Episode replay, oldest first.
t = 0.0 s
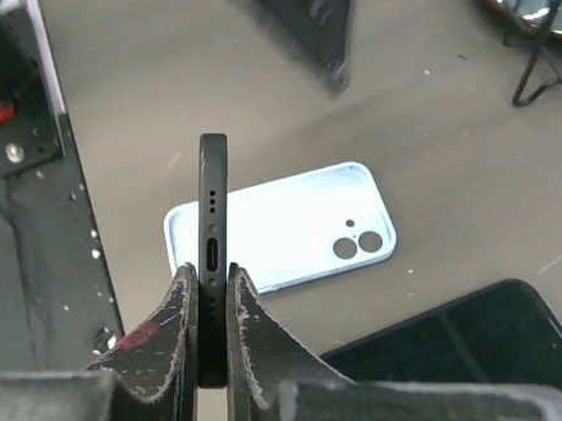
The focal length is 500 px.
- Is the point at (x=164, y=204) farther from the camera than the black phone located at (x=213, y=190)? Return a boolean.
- true
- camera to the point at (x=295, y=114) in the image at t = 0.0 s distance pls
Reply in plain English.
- Depth: 15.8 in.
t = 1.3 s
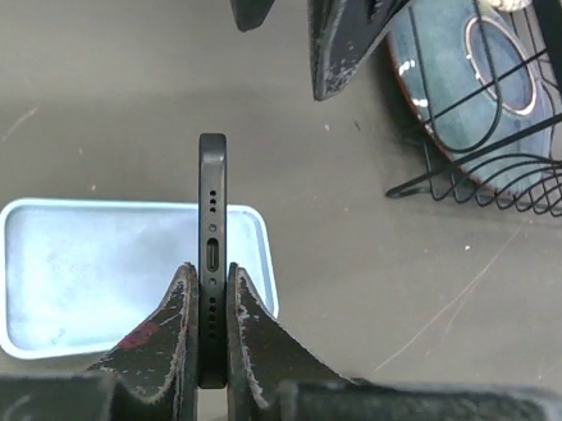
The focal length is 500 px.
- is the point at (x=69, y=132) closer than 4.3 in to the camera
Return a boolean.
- false
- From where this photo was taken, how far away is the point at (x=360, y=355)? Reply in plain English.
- Looks like 13.2 in.
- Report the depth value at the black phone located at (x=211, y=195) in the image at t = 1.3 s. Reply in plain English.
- I'd say 5.2 in.
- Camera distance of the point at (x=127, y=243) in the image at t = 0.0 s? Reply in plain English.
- 14.2 in from the camera.
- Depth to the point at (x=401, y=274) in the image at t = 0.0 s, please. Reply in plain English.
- Around 13.3 in.
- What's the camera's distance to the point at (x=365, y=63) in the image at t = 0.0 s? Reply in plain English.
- Maybe 16.5 in.
